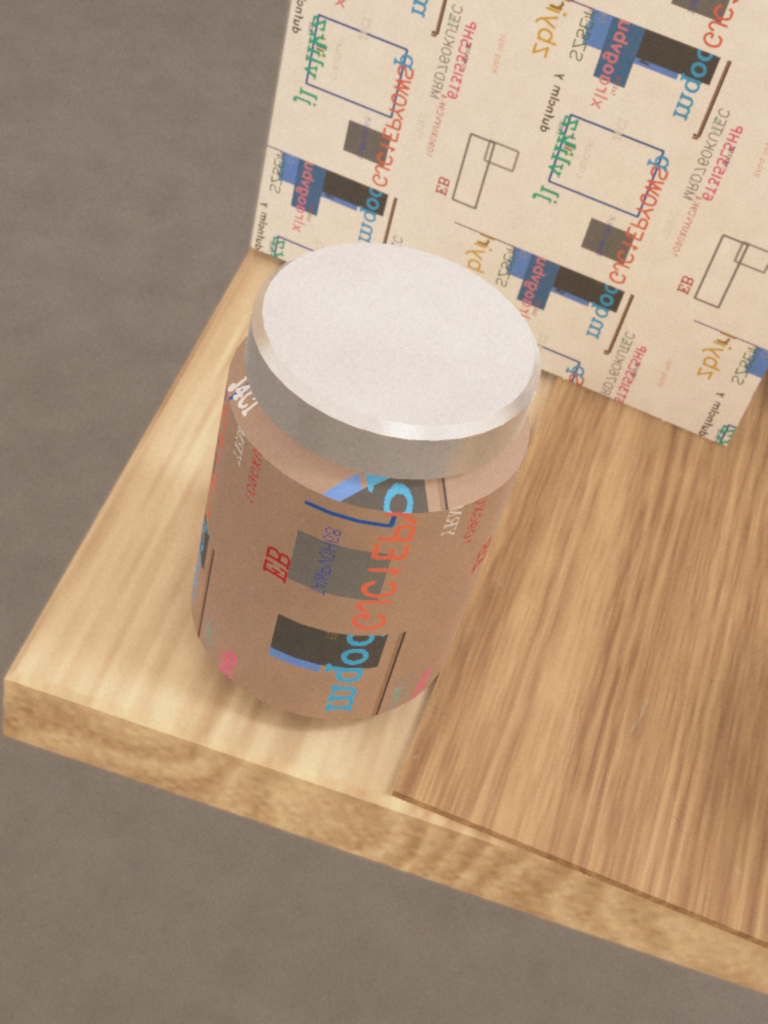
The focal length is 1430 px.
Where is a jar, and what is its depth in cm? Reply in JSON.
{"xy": [359, 476], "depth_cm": 28.7}
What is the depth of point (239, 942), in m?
1.24
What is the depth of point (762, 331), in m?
0.42
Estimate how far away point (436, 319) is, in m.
0.30
